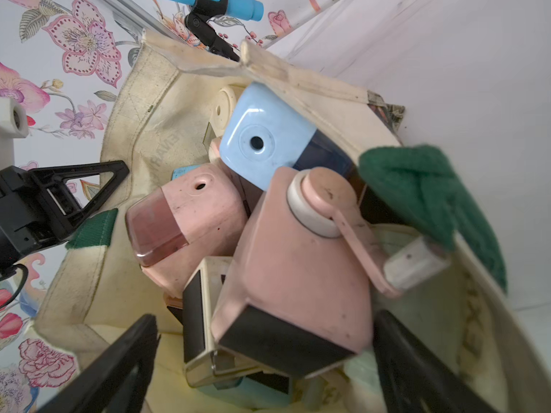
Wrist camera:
Straight-line distance, the spot at pixel (480, 107) to the blue sharpener seen at (268, 136): 20.3 centimetres.
Straight-line distance, the spot at pixel (393, 82) to the spot at pixel (522, 160): 14.5 centimetres.
Straight-line distance, the spot at pixel (219, 230) to the spot at pixel (364, 329): 11.1 centimetres.
Straight-line distance, the spot at pixel (546, 248) to the spot at pixel (440, 87): 15.4 centimetres.
